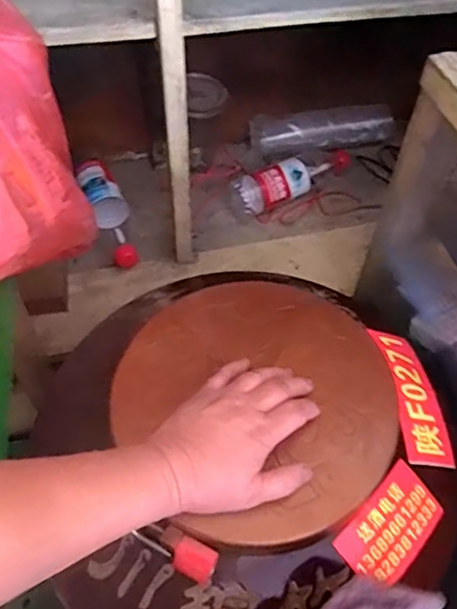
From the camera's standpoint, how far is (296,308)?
507mm

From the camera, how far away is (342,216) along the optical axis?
905 millimetres

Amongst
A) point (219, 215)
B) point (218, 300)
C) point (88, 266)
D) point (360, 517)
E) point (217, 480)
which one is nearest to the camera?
point (217, 480)

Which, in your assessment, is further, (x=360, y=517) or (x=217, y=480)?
(x=360, y=517)

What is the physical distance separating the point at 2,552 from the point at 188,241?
1.917ft

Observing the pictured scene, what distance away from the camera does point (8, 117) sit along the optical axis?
18.33 inches

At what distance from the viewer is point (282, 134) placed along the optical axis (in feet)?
3.080

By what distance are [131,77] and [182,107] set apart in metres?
0.206

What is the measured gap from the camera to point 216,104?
2.739 feet

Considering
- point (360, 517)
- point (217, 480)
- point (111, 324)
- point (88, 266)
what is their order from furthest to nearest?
point (88, 266), point (111, 324), point (360, 517), point (217, 480)

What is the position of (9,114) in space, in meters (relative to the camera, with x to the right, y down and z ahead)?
(-0.178, -0.155, 0.468)

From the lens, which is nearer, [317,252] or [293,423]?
[293,423]

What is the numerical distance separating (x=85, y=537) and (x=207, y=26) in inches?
19.79

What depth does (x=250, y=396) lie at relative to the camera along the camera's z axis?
0.413 m

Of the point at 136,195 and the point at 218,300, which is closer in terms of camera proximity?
the point at 218,300

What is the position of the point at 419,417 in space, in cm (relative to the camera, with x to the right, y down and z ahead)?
(18.1, 10.7, 51.0)

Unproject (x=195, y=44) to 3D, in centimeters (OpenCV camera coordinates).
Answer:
(-4.6, -37.2, 80.6)

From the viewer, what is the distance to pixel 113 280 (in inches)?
32.44

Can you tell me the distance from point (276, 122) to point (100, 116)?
11.37 inches

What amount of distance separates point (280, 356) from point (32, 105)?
11.96 inches

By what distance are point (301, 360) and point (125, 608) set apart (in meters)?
0.242

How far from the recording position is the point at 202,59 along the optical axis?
832 millimetres

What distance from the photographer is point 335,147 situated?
3.143 feet
